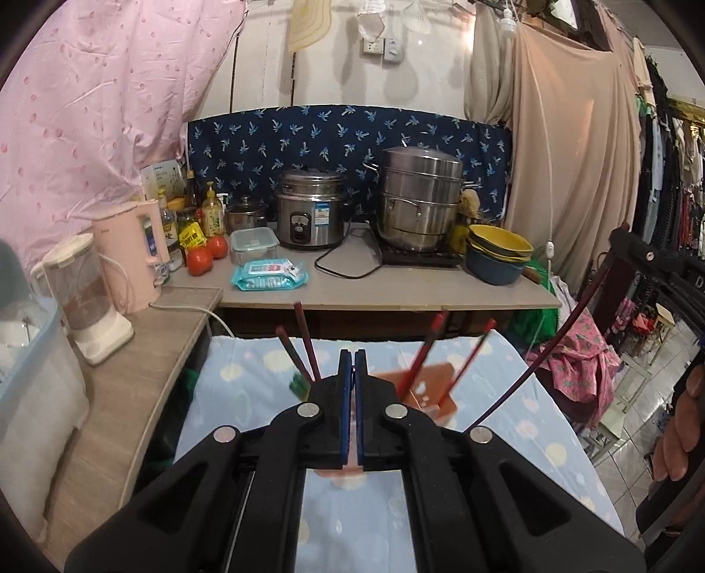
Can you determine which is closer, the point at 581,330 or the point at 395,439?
the point at 395,439

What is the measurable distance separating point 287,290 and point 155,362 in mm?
384

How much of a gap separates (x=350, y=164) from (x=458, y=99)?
649mm

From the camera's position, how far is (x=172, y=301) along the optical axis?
554 mm

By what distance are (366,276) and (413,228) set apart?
21.4cm

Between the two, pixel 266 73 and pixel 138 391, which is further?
pixel 266 73

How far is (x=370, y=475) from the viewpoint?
1.026 ft

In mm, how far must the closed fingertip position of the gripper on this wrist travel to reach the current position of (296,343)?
447

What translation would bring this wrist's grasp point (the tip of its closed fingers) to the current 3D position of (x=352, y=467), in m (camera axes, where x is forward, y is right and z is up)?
(0.175, -0.001, -0.209)

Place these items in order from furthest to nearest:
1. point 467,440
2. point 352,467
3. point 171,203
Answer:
point 171,203 → point 352,467 → point 467,440

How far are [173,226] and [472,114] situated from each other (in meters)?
1.36

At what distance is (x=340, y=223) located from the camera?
0.93 metres

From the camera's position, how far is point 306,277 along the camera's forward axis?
70.8 cm

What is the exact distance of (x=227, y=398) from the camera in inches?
15.56

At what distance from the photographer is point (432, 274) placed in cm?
84.0

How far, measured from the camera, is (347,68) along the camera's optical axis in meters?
0.91

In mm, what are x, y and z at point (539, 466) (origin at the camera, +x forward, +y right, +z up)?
(296, 313, -303)

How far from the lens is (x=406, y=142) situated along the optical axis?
1001 mm

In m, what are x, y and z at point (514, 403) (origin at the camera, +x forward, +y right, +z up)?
(0.426, 0.315, -0.230)

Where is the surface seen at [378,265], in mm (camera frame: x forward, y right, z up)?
(857, 80, 65)

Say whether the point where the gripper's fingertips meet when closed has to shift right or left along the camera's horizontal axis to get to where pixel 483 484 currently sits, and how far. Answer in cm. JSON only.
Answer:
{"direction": "right", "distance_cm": 3.2}

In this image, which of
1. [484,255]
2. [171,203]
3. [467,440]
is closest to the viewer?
[467,440]

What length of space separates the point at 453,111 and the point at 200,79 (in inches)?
45.61

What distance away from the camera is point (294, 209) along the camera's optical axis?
83.6 centimetres

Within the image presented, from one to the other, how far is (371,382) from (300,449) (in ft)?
0.14

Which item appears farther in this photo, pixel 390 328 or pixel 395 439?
pixel 390 328

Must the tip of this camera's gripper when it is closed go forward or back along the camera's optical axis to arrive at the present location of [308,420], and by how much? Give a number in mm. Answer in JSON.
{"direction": "back", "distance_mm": 58}
